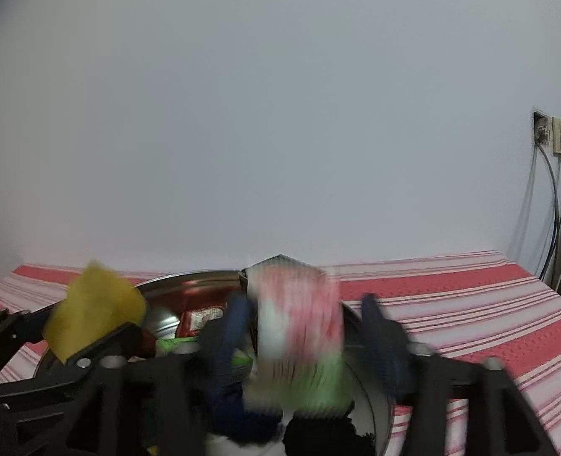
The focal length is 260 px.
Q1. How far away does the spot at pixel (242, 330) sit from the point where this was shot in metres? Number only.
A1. 0.101

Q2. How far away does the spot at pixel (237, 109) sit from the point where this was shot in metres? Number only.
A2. 0.356

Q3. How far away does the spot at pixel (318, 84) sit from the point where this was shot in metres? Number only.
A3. 0.339

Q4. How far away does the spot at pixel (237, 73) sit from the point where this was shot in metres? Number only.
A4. 0.337

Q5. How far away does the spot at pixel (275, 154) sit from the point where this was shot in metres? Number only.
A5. 0.378

